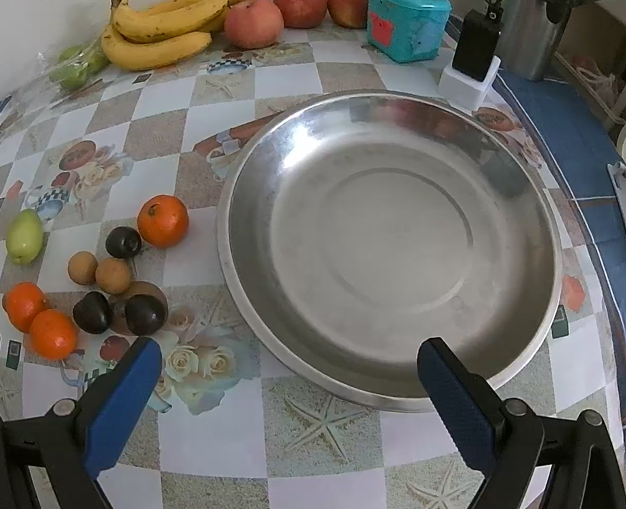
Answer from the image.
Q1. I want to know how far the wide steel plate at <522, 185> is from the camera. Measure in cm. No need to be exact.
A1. 20 cm

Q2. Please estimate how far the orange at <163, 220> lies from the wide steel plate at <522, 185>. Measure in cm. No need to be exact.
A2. 26 cm

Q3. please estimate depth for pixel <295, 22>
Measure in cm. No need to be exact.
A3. 34 cm

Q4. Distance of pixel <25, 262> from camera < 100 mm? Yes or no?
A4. no

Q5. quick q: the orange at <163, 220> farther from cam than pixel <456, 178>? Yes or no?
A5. no

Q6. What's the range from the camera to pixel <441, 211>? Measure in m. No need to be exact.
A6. 0.22 m

